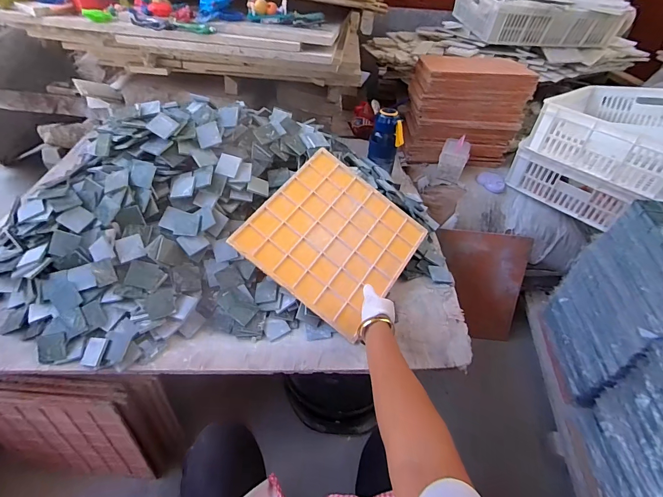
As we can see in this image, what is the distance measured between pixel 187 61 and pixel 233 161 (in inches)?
29.82

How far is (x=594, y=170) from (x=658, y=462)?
0.796m

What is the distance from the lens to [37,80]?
1646 mm

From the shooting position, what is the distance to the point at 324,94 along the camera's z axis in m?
1.421

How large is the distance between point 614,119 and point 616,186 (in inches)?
26.26

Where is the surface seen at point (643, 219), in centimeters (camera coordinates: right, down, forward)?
(86.7, -8.1, 95.9)

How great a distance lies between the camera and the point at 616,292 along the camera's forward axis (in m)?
0.971

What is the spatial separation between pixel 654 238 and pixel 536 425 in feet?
2.121

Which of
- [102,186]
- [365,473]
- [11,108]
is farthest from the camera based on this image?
[11,108]

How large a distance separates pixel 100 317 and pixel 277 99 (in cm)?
119.3

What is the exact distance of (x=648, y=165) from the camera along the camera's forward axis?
3.220 feet

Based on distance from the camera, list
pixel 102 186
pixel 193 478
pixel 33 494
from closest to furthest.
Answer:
pixel 193 478 < pixel 102 186 < pixel 33 494

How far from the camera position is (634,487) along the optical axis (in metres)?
0.732

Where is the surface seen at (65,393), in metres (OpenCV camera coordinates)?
(-0.559, 0.305, 0.725)

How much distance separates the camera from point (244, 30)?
3.368 feet

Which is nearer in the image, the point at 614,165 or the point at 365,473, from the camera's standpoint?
the point at 365,473

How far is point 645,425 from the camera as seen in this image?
73.9cm

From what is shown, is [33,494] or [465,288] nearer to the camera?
[33,494]

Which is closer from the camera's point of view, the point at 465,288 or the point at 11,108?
the point at 465,288

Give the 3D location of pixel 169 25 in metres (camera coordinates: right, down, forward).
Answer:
(-0.471, -0.649, 1.002)

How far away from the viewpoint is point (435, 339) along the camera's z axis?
2.313 feet

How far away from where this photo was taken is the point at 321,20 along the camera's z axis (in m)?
1.090

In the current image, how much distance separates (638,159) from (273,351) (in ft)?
3.689
